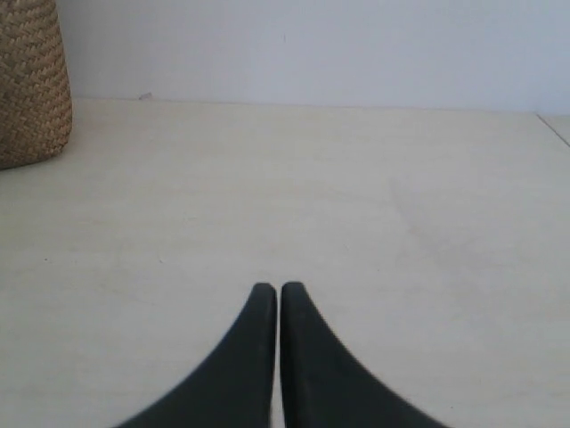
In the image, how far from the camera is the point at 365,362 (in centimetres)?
30.4

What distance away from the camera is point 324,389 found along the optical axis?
69 mm

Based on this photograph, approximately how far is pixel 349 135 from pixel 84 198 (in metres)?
0.34

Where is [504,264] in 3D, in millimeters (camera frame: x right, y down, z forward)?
(195, 62, 391)

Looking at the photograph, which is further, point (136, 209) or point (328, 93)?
point (328, 93)

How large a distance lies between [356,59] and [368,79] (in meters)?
0.04

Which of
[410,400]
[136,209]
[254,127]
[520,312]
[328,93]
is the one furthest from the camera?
[328,93]

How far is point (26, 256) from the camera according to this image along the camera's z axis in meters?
0.39

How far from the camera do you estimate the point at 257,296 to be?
0.346 ft

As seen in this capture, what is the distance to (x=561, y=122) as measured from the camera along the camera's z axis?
651mm

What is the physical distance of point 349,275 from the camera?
37.4cm

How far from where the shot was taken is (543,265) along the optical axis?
0.39 m

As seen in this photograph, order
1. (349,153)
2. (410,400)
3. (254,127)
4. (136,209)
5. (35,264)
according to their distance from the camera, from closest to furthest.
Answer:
(410,400)
(35,264)
(136,209)
(349,153)
(254,127)

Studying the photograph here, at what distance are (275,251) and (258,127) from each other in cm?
26.3

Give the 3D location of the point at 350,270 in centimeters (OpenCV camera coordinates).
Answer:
(5.8, 6.6, 37.9)

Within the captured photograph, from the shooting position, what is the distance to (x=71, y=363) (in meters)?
0.30

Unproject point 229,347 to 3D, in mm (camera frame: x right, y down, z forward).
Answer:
(-10, 29, 83)

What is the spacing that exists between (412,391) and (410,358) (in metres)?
0.03

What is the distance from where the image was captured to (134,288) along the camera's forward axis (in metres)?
0.36

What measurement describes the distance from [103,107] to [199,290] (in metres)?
0.42

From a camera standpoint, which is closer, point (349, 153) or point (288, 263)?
point (288, 263)

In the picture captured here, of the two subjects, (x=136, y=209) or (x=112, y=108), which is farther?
(x=112, y=108)

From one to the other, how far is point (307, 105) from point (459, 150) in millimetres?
235
